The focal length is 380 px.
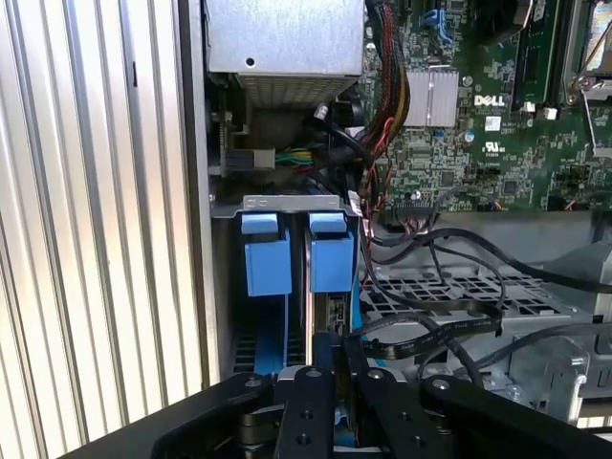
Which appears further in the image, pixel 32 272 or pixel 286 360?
pixel 32 272

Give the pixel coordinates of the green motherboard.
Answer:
(477,123)

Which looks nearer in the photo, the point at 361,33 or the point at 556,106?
the point at 361,33

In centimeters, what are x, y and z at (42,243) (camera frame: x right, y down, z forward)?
(-21.6, 0.7, 30.8)

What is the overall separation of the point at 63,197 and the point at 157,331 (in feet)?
0.447

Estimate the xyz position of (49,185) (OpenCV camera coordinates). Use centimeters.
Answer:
(-20.4, -3.9, 29.9)

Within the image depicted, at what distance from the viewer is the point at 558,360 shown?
22.2cm

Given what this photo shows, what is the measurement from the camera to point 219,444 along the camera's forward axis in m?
0.095

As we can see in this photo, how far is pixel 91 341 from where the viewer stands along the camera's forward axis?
330 millimetres

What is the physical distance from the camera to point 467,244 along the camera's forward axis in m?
0.346

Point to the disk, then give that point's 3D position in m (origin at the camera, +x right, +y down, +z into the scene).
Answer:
(321, 288), at (0.008, 0.026, 0.183)

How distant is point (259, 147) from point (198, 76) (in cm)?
15.1

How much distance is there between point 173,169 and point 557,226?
350 millimetres

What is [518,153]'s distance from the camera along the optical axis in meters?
0.320

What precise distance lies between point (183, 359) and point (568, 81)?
408 mm

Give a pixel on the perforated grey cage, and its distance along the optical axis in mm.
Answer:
(430, 288), 318 mm

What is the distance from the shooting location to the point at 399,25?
0.939 feet

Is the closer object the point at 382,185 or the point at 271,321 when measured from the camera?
the point at 271,321

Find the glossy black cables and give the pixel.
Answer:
(430, 325)

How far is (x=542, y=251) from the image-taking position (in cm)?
35.7

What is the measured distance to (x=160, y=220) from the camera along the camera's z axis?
316mm
